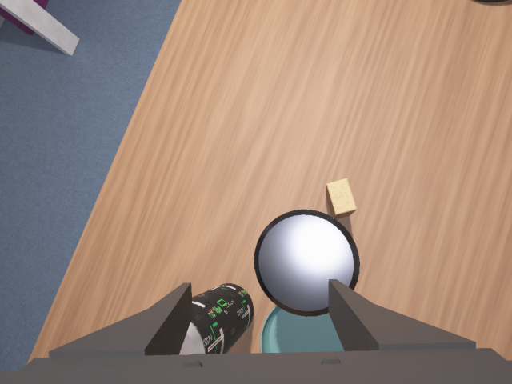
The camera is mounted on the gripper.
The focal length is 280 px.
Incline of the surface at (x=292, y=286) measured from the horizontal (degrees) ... 0
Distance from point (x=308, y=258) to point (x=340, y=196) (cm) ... 7.8
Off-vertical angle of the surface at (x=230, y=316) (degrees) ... 0
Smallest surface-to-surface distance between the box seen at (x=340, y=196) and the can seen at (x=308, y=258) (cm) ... 0.8
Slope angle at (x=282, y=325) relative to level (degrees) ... 0
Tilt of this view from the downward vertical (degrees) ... 16
